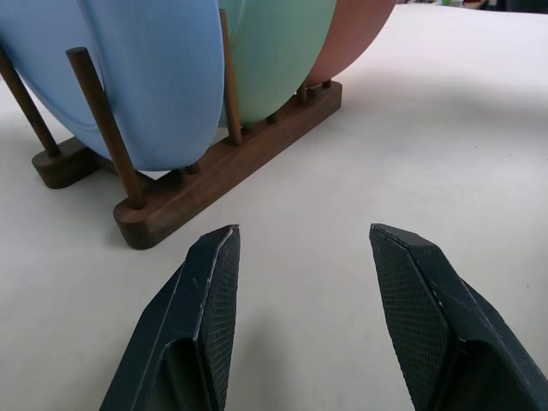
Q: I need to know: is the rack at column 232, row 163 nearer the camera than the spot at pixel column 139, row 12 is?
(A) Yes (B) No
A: B
